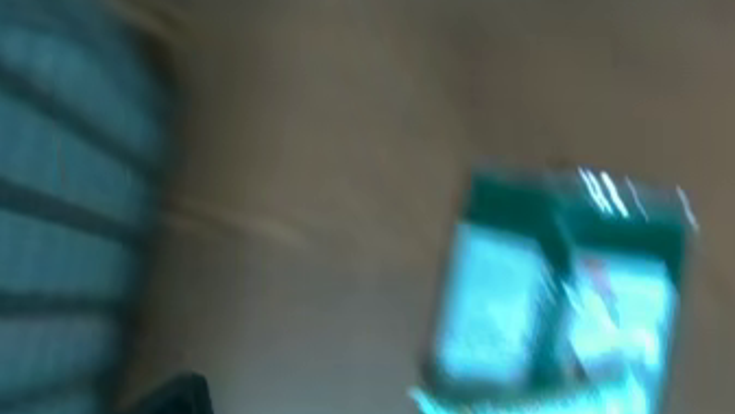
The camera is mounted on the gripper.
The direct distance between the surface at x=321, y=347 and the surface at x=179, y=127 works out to 16 centimetres.
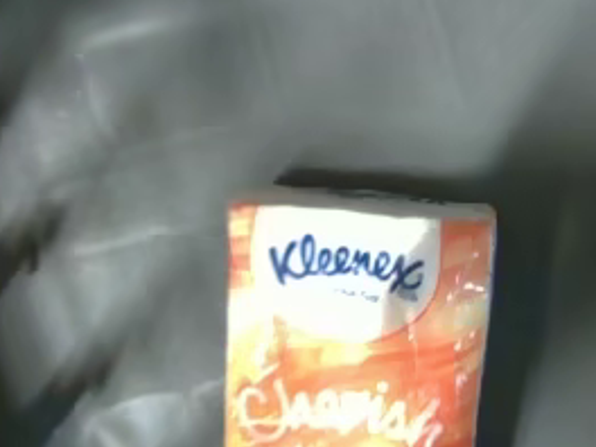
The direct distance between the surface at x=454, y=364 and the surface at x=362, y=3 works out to 8 centimetres.
